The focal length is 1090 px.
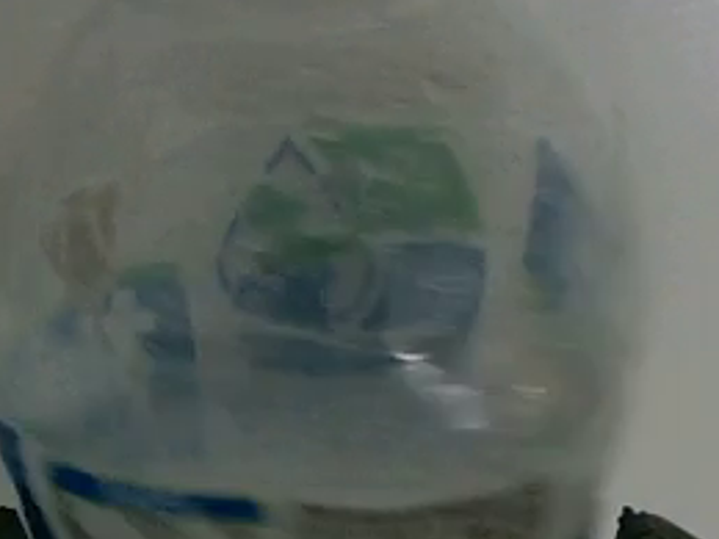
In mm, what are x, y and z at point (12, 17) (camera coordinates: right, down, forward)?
(-42, -30, 136)

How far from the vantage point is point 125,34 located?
0.14 m

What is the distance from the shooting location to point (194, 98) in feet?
0.46

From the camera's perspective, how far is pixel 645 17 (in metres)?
0.14

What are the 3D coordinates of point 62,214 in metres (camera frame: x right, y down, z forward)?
(-0.041, -0.007, 0.150)

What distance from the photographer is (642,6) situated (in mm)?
136

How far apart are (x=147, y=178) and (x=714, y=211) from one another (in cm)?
7.8

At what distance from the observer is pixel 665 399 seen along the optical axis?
17.6 centimetres

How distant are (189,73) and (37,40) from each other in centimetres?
1.9

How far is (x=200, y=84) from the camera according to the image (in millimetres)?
139

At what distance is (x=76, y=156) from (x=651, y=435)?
10.3 cm

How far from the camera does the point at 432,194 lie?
14.1 centimetres

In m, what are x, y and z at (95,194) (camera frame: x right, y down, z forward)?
(-0.035, -0.010, 0.146)

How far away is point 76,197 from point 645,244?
0.262 ft

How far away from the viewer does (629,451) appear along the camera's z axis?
0.18 m

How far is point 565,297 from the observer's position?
0.16m
